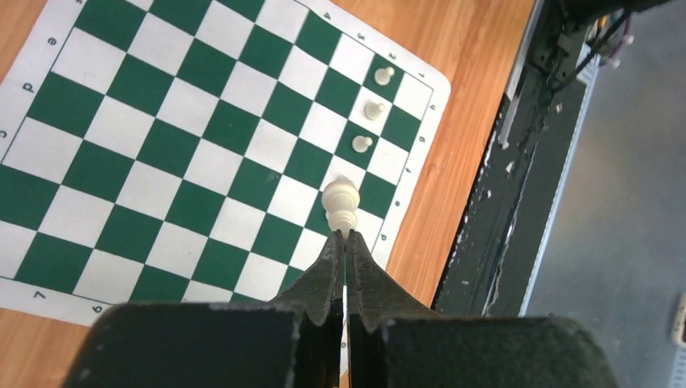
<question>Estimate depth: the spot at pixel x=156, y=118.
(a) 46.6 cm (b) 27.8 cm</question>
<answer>b</answer>
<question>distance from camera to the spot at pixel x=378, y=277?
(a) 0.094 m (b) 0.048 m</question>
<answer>a</answer>
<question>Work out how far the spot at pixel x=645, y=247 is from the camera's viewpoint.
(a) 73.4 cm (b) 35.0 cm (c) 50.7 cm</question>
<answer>c</answer>
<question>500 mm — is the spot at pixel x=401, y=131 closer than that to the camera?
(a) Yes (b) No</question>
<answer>a</answer>
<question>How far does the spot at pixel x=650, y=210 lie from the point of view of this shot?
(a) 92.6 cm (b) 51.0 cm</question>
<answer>b</answer>
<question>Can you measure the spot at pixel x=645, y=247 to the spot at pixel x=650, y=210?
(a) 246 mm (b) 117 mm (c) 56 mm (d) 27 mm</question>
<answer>c</answer>
